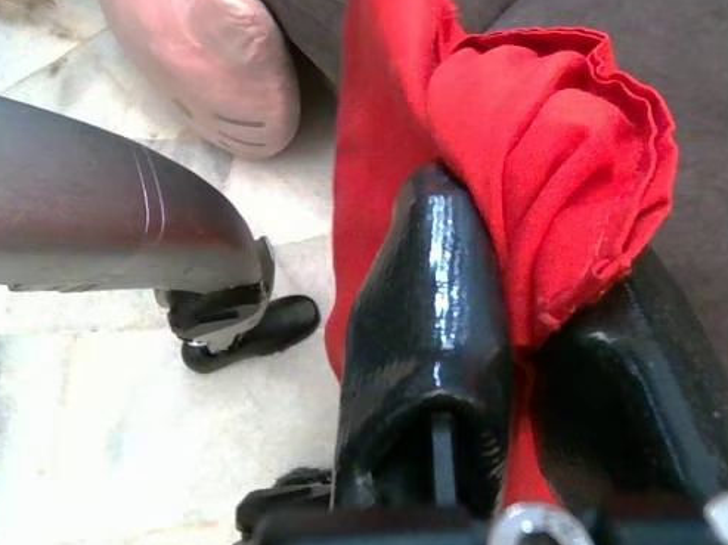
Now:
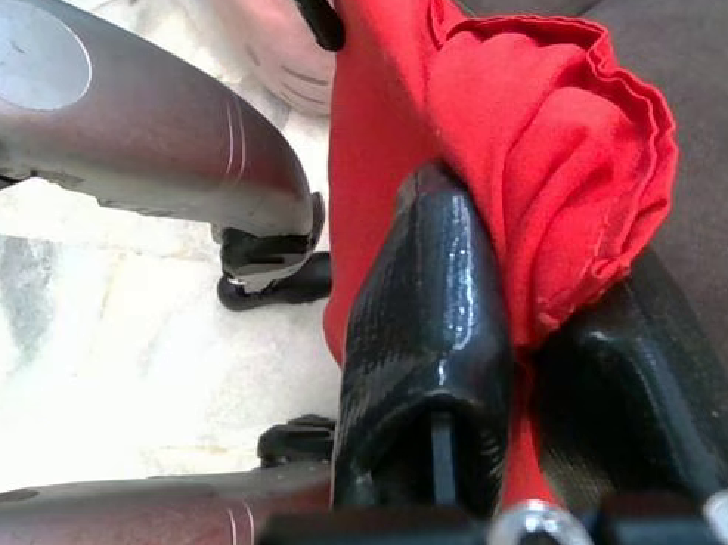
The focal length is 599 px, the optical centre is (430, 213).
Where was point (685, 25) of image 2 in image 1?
[606, 9]
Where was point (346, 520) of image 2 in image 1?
on the gripper
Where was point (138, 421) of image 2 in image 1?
[116, 509]
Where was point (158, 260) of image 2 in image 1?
[116, 335]
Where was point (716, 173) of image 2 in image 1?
hidden
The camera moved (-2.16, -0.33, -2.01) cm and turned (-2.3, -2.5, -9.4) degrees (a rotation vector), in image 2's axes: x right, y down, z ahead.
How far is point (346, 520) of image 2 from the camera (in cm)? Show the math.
In image 1: it moves with the camera, so can't triangulate
Estimated depth ≈ 5.7 cm
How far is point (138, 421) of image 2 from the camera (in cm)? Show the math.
In image 1: (116, 509)
Lens distortion: small
Without the rotation = (116, 509) rotated by (2.3, 2.5, 9.4) degrees = (113, 423)
Parallax in x = 113 − 138 = -25 px
Pixels from centre = 113 − 430 = -317 px
Depth = (focal length × move right − pixels from centre × move ahead) / parallax = (599 × (-2.16) − (-317) × (-2.01)) / (-25) = (-1293.84 − 637.17) / (-25) = -1931.01 / (-25) = 77.2 cm
